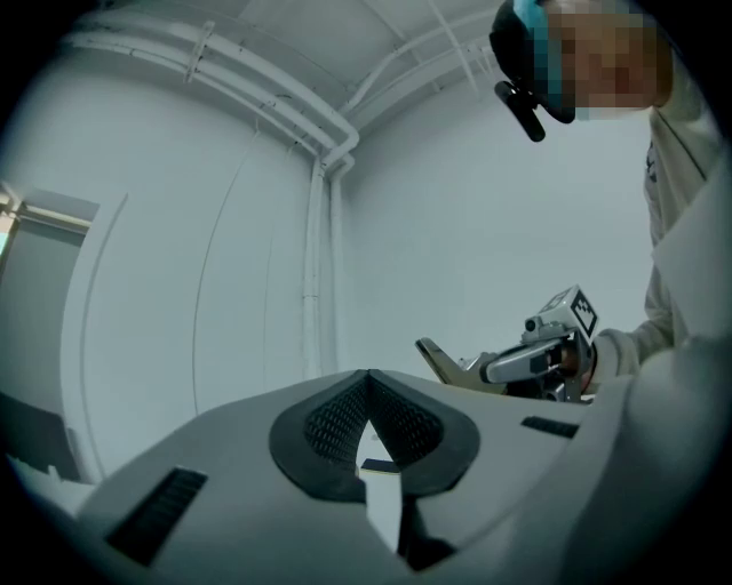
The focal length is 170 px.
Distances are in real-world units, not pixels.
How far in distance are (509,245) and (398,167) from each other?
113.8 cm

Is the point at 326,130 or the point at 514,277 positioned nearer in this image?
the point at 514,277

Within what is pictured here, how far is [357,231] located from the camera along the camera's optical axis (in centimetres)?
139.9

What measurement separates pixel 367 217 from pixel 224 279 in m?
1.12

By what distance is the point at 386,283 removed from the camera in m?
1.13

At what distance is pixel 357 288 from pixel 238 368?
879 mm

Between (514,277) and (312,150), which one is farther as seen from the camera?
(312,150)

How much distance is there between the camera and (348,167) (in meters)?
1.36

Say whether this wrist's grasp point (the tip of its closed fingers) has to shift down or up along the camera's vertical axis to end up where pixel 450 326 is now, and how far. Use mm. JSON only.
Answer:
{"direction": "down", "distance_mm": 141}

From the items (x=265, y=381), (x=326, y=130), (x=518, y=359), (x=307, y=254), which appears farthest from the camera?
(x=326, y=130)

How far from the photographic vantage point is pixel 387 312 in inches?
42.56

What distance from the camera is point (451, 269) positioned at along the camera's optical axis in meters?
0.93

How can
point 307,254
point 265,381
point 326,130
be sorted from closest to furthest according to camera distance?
1. point 265,381
2. point 307,254
3. point 326,130

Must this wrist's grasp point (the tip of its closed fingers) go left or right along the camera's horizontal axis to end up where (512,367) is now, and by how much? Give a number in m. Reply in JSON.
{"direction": "right", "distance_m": 0.155}

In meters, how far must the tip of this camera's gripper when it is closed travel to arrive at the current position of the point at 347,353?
0.93

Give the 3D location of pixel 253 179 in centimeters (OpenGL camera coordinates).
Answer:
(-69.3, 67.4, -83.9)

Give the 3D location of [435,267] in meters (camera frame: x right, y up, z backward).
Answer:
(0.405, 0.131, -0.979)

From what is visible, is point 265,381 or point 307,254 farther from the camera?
point 307,254

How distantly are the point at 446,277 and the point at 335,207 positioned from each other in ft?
3.29

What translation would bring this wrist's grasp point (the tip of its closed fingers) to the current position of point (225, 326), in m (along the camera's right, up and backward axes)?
(-0.610, -0.102, -0.502)

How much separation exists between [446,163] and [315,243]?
1.16 meters

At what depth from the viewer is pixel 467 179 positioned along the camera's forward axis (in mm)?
974

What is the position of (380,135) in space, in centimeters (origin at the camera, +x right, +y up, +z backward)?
(15.9, 183.0, -163.4)

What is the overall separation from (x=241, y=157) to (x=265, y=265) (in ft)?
2.50

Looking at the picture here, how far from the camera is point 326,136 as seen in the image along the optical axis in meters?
1.07

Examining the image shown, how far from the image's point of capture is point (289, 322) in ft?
2.83

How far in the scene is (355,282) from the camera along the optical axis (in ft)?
4.20
